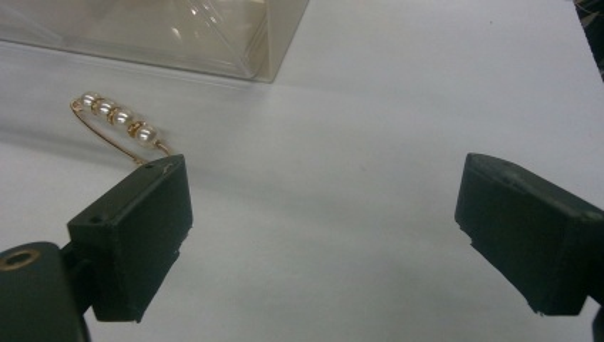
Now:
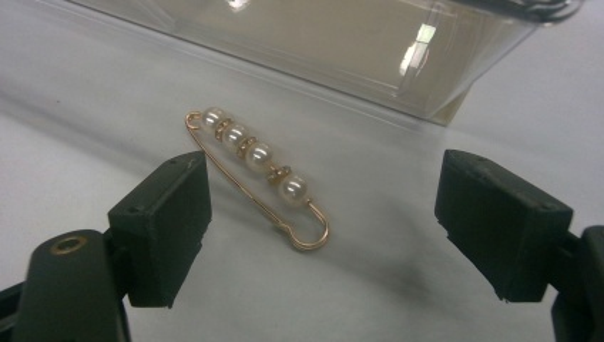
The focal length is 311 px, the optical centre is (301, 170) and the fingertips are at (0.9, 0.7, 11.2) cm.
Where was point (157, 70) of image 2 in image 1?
[51, 75]
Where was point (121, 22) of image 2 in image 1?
[23, 45]
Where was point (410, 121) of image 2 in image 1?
[244, 83]
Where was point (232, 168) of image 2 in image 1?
[106, 132]
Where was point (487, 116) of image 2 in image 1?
[305, 72]
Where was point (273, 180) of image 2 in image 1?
[132, 133]
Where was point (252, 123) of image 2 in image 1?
[122, 100]
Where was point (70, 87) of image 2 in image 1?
out of view
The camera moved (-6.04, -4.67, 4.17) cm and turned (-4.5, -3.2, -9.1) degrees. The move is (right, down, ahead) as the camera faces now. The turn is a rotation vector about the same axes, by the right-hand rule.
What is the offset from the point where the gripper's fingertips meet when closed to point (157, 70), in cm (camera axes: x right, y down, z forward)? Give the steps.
In image 1: (51, 75)
Lens distortion: small
With the camera's turn undone = (51, 75) rotated by (4.5, 3.2, 9.1) degrees = (91, 15)
Parallax in x = 91 - 157 = -66 px
Pixels from centre = 91 - 301 = -210 px
Depth = (focal length * move right - pixels from centre * move ahead) / parallax = (311 * (-6.04) - (-210) * 4.17) / (-66) = (-1878.44 - (-875.7)) / (-66) = -1002.74 / (-66) = 15.2 cm
Right of the camera = (x - centre x) * depth / focal length = (157 - 301) * 15.2 / 311 = -7.0 cm
Down from the camera = (y - centre y) * depth / focal length = (70 - 170) * 15.2 / 311 = -4.9 cm
From the fingertips = (right, down, depth) - fingertips = (-7.0, -4.9, 15.2) - (0.9, 0.7, 11.2) = (-7.9, -5.6, 4.0) cm
Between the fingers? no
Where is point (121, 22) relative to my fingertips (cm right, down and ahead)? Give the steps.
In image 1: (23, 45)
Lens distortion: small
With the camera's turn undone = (23, 45) rotated by (4.5, 3.2, 9.1) degrees = (67, -19)
Parallax in x = 67 - 121 = -54 px
Pixels from centre = 67 - 301 = -234 px
Depth = (focal length * move right - pixels from centre * move ahead) / parallax = (311 * (-6.04) - (-234) * 4.17) / (-54) = (-1878.44 - (-975.78)) / (-54) = -902.66 / (-54) = 16.7 cm
Right of the camera ~ -9.8 cm
Down from the camera ~ -8.1 cm
From the fingertips = (right, down, depth) - fingertips = (-9.8, -8.1, 16.7) - (0.9, 0.7, 11.2) = (-10.7, -8.8, 5.5) cm
Between the fingers? no
